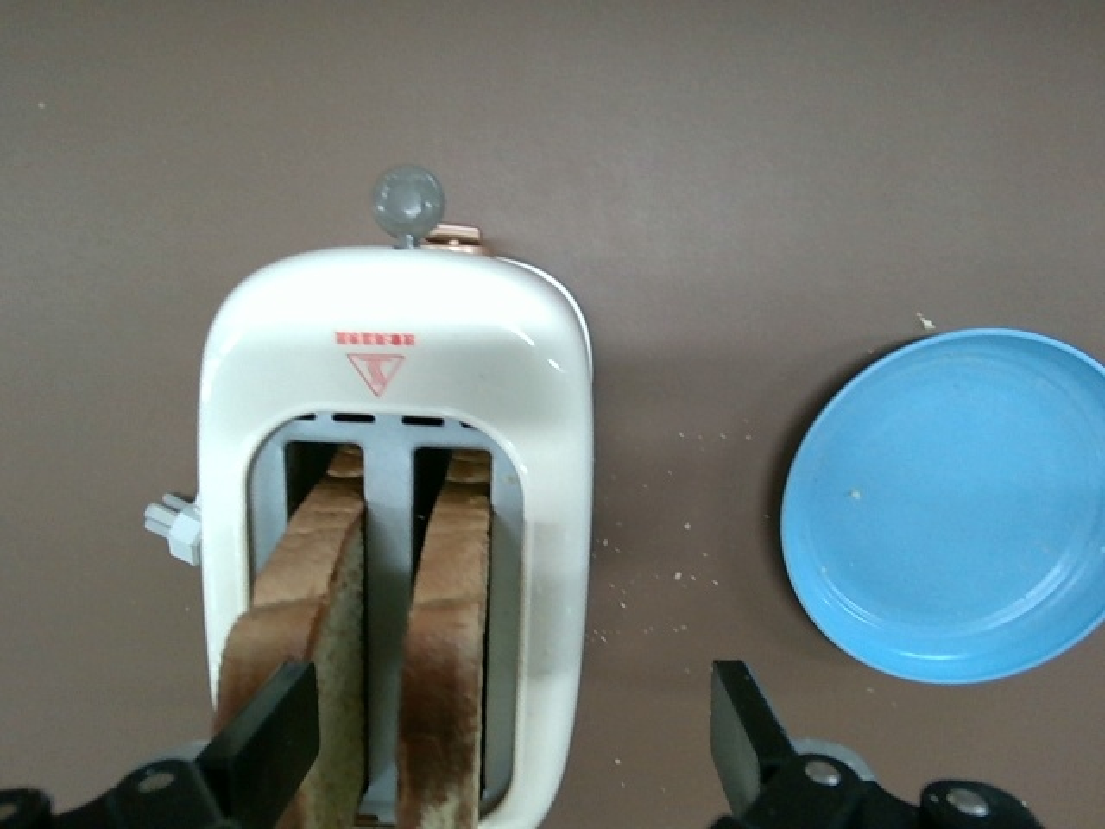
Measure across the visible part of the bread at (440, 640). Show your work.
Actual span ≈ 1.8 cm
Edge pixels: (406, 639), (482, 642)
Apparent span = √((482 - 406)² + (642 - 639)²) = 76 px
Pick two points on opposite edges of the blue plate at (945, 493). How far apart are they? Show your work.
Actual span ≈ 19.4 cm
Edge pixels: (943, 335), (943, 681)
Apparent span = 681 - 335 = 346 px
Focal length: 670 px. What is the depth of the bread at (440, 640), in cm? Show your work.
Distance = focal length × actual span / apparent span = 670 × 1.8 / 76 = 15.9 cm
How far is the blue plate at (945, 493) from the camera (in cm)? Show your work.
Distance = focal length × actual span / apparent span = 670 × 19.4 / 346 = 37.6 cm
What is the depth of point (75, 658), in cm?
39.8
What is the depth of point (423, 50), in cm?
33.3
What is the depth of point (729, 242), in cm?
35.0
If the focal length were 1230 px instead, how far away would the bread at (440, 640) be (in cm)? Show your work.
Distance = focal length × actual span / apparent span = 1230 × 1.8 / 76 = 29.1 cm
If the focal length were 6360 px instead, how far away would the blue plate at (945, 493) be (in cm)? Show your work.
Distance = focal length × actual span / apparent span = 6360 × 19.4 / 346 = 356.6 cm
